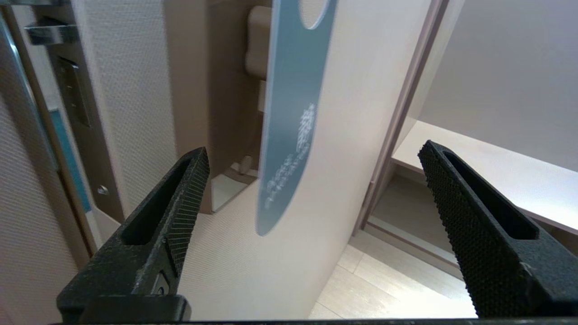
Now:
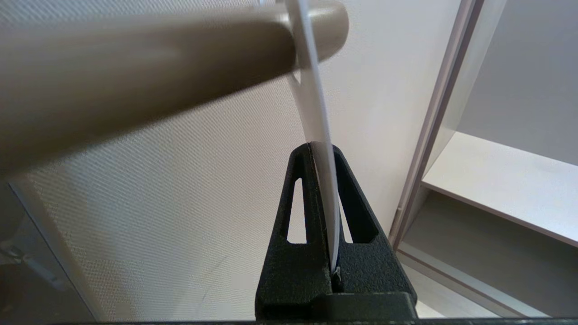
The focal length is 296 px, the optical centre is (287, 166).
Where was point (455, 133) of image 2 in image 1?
[417, 122]
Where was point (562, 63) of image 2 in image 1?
[502, 64]
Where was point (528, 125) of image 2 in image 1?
[474, 115]
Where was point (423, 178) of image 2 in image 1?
[392, 155]
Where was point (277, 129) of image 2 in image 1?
[333, 57]
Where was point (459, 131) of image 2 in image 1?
[419, 120]
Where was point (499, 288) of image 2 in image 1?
[448, 251]
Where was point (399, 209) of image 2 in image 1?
[372, 182]
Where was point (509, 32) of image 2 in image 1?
[463, 35]
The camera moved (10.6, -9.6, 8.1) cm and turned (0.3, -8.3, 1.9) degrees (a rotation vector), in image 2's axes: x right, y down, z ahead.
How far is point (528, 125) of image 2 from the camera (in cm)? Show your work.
Match in image 1: (474, 115)
Lens distortion: small
Corrected for the turn = (474, 115) rotated by (-0.3, 8.3, -1.9) degrees = (538, 103)
Disparity in y = 103 - 125 = -22 px
Pixels from centre = 103 - 166 = -63 px
Depth = (focal length * move down - pixels from centre * move ahead) / disparity = (296 * (-9.6) - (-63) * 8.1) / (-22) = (-2841.6 - (-510.3)) / (-22) = -2331.3 / (-22) = 106.0 cm
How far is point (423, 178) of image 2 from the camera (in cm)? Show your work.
Match in image 1: (392, 155)
Lens distortion: small
Corrected for the turn = (392, 155) rotated by (-0.3, 8.3, -1.9) degrees = (443, 151)
Disparity in y = 151 - 178 = -27 px
Pixels from centre = 151 - 166 = -15 px
Depth = (focal length * move down - pixels from centre * move ahead) / disparity = (296 * (-9.6) - (-15) * 8.1) / (-27) = (-2841.6 - (-121.5)) / (-27) = -2720.1 / (-27) = 100.7 cm
